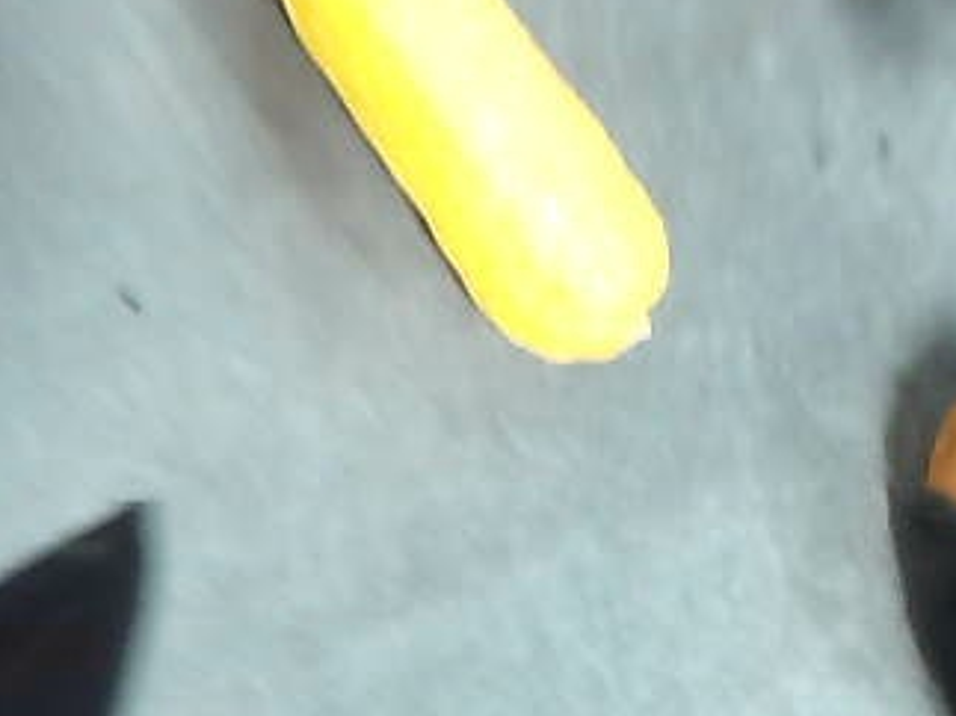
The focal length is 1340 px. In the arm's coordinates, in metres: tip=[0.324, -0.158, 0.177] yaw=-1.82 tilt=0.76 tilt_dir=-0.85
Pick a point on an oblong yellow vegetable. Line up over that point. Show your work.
Oblong yellow vegetable: at (531, 202)
Going straight down, the gripper lands at: (155, 578)
Error right in the image ~ 0.062 m
Error up in the image ~ 0.076 m
Image right, in the arm's axes = (cos(yaw), sin(yaw)) = (cos(-1.82), sin(-1.82)) = (-0.247, -0.969)
Image up, in the arm's axes = (-sin(yaw), cos(yaw)) = (0.969, -0.247)
Move = error right * image right + error up * image up = 0.062 * (-0.247, -0.969) + 0.076 * (0.969, -0.247) = (0.058, -0.079) m
Target = tip + move = (0.324, -0.158) + (0.058, -0.079) = (0.382, -0.237) m
Distance to move = sqrt(0.058**2 + (-0.079)**2) = 0.098 m
Lined up already (within 0.02 m)? 0.098 >= 0.02, so no
